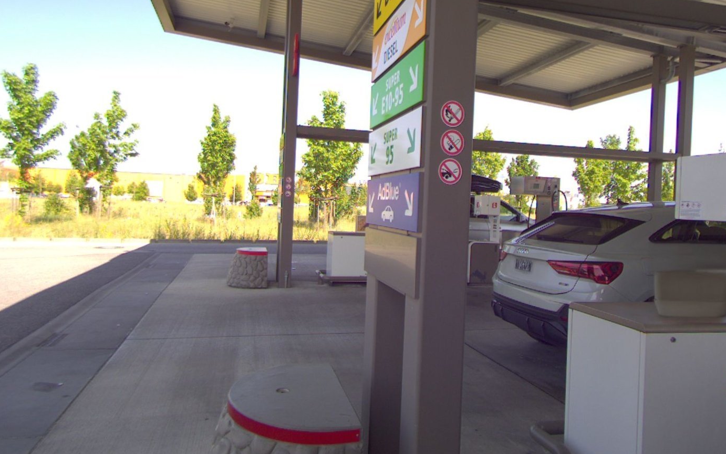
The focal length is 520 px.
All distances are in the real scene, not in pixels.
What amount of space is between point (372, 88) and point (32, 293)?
657 cm

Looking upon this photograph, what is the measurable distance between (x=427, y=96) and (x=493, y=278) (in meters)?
3.53

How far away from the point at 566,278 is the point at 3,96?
2325 cm

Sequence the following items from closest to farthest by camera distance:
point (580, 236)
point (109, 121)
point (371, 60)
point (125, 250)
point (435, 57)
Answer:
point (435, 57) < point (371, 60) < point (580, 236) < point (125, 250) < point (109, 121)

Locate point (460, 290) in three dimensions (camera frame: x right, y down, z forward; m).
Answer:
(1.62, 1.00, 8.64)

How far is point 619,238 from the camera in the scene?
14.3ft

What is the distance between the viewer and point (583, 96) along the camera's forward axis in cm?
1565

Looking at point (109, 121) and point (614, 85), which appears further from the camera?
point (109, 121)

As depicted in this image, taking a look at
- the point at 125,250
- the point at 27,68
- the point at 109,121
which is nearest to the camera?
the point at 125,250

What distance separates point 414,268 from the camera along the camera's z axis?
971 centimetres

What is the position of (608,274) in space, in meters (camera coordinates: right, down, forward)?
(1.95, 0.36, 4.20)

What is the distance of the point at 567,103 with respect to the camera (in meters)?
16.5

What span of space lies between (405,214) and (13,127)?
24193 mm

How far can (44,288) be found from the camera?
7515mm

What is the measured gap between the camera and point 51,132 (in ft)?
68.6

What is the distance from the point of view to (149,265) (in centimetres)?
1057

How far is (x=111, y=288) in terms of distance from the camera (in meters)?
7.78

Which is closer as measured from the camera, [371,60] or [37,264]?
[371,60]

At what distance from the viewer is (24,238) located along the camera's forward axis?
51.1 ft

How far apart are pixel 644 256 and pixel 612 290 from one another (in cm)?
39

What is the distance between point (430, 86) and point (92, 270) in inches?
356

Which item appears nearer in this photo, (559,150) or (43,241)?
(559,150)

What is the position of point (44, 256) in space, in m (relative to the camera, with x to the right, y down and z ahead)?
(-7.16, 0.63, 11.44)
